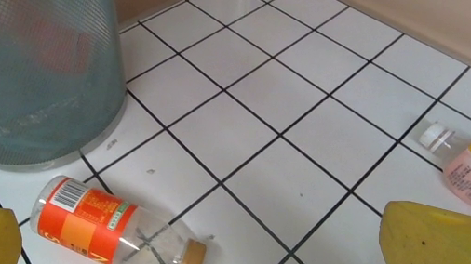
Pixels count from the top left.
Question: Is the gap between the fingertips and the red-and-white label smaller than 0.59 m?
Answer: yes

